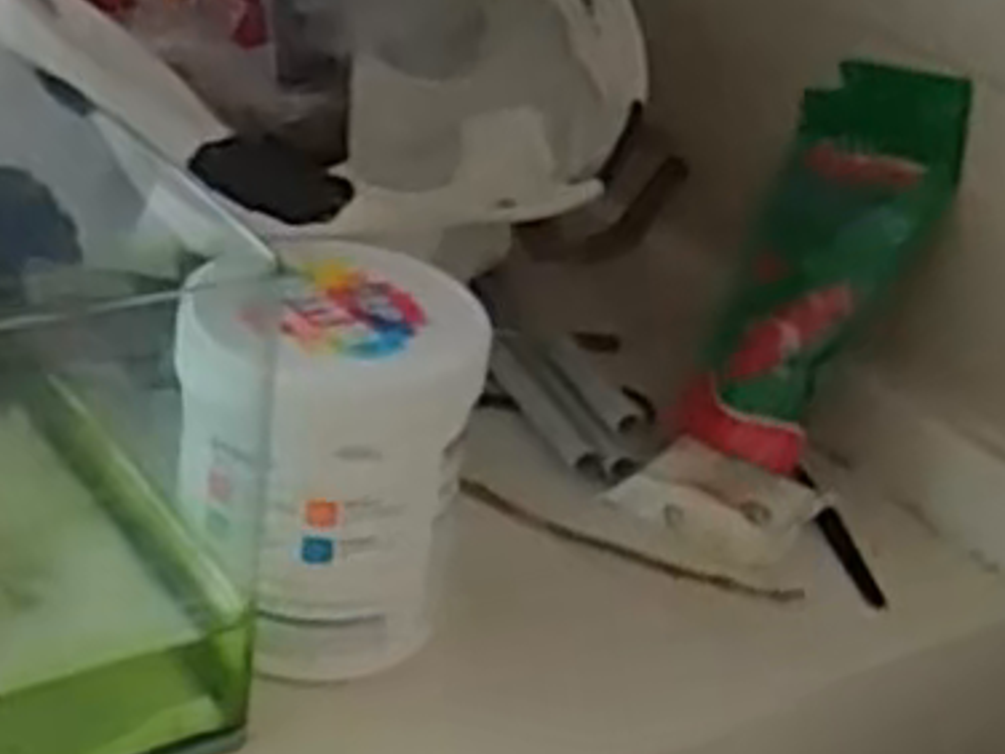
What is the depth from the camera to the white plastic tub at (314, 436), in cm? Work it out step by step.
Edge pixels: (325, 241), (325, 684)
True span parallel to the image plane ≈ 18.0 cm
Span in pixels = 684 - 241 = 443 px
Focal length ≈ 1780 px
Distance from the camera = focal length * true span / span in pixels = 1780 * 18.0 / 443 = 72.3 cm
